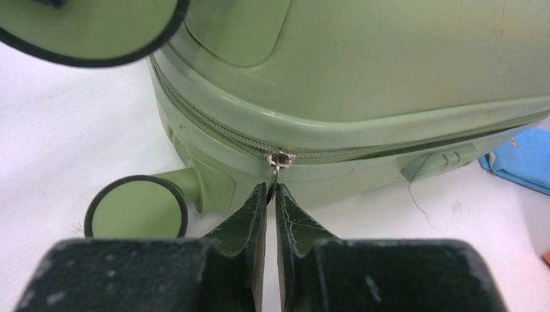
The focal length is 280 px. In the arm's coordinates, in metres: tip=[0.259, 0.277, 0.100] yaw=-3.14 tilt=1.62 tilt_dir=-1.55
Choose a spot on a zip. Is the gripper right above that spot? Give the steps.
Zip: at (249, 145)
Where the gripper would land: (270, 188)
Gap right in the picture ~ -0.017 m
Gap up in the picture ~ 0.005 m
Picture right, in the arm's axes = (cos(yaw), sin(yaw)) = (cos(-3.14), sin(-3.14)) = (-1.000, -0.002)
Picture up, in the arm's axes = (-sin(yaw), cos(yaw)) = (0.002, -1.000)
Move = gap right * picture right + gap up * picture up = -0.017 * (-1.000, -0.002) + 0.005 * (0.002, -1.000) = (0.017, -0.005) m
Target = tip + move = (0.259, 0.277) + (0.017, -0.005) = (0.276, 0.272) m
Length of the move = sqrt(0.017**2 + (-0.005)**2) = 0.018 m
Lined up (within 0.02 m)? 0.018 < 0.02, so yes
